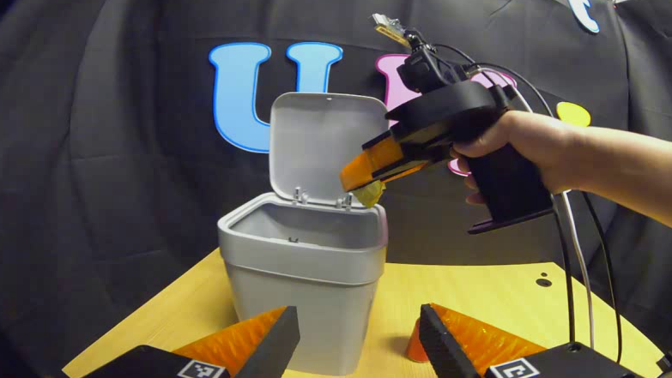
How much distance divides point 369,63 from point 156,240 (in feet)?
2.857

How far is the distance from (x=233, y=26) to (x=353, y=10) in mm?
296

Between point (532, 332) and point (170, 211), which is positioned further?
point (170, 211)

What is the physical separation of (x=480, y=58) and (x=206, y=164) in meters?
0.761

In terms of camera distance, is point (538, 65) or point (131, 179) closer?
point (538, 65)

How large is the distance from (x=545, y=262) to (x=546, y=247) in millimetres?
81

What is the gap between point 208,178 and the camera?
0.685m

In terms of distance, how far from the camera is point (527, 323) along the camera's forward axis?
1.459 ft

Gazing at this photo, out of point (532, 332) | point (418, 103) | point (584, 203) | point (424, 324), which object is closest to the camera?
point (424, 324)

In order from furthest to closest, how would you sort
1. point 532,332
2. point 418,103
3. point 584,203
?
point 584,203
point 532,332
point 418,103

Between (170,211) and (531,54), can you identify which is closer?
(531,54)

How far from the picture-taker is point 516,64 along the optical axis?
1.696ft

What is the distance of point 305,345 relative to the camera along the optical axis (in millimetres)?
319

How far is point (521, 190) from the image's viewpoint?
171mm

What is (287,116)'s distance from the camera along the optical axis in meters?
0.418

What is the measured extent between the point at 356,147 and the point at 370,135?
1.23 inches

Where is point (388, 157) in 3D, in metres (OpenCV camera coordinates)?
(0.046, -0.032, 0.235)

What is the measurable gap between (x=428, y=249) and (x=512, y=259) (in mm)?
301

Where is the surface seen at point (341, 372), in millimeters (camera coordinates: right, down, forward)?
(0, 327, 340)

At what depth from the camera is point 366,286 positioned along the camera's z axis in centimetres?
27.7

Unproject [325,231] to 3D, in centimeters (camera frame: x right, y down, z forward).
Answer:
(-2.0, 8.9, 49.8)

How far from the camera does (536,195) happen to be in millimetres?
163

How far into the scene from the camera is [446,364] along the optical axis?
0.279ft
